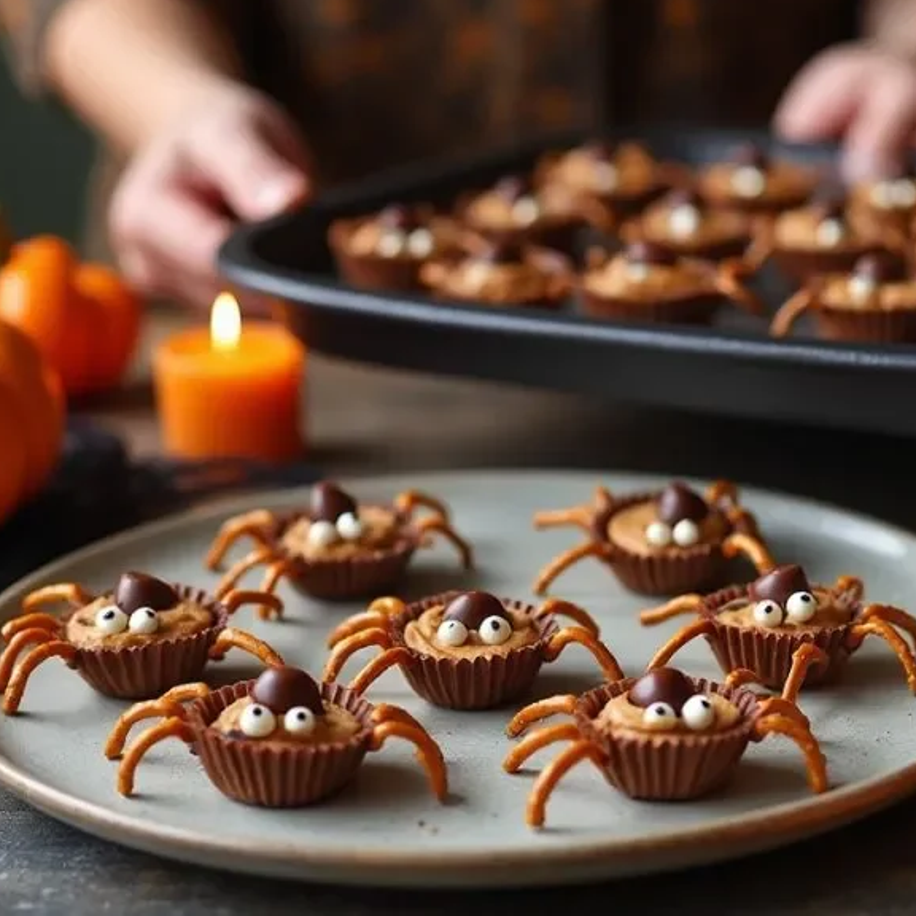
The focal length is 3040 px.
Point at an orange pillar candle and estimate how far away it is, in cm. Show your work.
Position in the image: (229, 388)
Edges: (166, 339), (301, 442)
Apparent span = √((301 - 166)² + (442 - 339)²) = 170 px
True span ≈ 5.5 cm
Depth = focal length · true span / apparent span = 3040 · 5.5 / 170 = 98.4 cm
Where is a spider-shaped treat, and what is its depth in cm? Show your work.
Position in the image: (272, 735)
Edges: (113, 732), (438, 748)
Apparent span = √((438 - 113)² + (748 - 732)²) = 325 px
True span ≈ 7.6 cm
Depth = focal length · true span / apparent span = 3040 · 7.6 / 325 = 71.1 cm
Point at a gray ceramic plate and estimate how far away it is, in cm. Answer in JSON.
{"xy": [479, 789], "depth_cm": 71.4}
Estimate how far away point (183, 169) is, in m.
1.091
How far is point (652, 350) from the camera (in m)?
0.846
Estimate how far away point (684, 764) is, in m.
0.697
